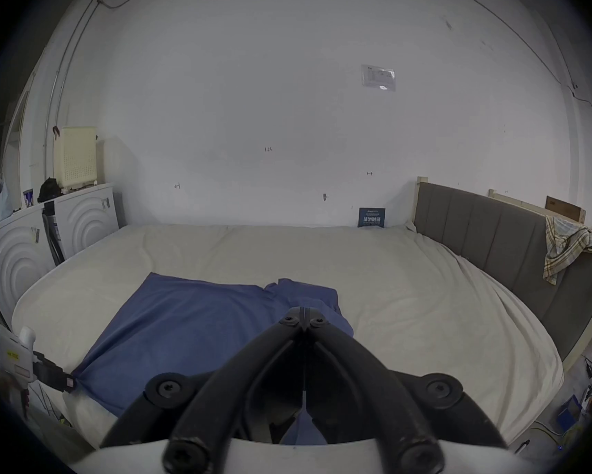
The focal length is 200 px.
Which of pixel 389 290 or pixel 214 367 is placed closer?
pixel 214 367

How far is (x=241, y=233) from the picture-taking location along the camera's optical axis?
102.2 centimetres

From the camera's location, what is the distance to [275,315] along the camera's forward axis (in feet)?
1.520

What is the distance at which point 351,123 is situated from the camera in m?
0.989

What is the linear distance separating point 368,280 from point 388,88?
115.2 cm

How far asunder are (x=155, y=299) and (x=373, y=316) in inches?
24.14

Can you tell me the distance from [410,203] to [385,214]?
0.657 ft

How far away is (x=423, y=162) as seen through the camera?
1.039m

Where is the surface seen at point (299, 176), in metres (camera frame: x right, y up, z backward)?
(0.018, 0.352, -1.111)

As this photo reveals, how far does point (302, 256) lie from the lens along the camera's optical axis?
0.781m

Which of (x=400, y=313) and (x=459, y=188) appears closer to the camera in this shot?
(x=400, y=313)

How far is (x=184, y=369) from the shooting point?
0.296 metres

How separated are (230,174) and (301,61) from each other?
32.85 inches

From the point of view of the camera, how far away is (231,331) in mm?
411

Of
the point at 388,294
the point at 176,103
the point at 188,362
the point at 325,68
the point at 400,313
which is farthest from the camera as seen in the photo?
the point at 176,103

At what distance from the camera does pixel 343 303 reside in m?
0.504

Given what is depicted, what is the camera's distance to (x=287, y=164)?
1.088 metres

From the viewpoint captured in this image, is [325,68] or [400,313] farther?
[325,68]

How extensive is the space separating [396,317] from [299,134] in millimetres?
1023

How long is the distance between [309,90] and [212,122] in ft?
2.025

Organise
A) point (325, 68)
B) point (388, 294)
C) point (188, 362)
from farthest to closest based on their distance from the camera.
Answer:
point (325, 68)
point (388, 294)
point (188, 362)

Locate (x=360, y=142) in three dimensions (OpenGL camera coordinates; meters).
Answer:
(0.380, 0.557, -1.026)

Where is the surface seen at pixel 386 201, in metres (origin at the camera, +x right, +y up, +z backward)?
(0.574, 0.223, -1.143)
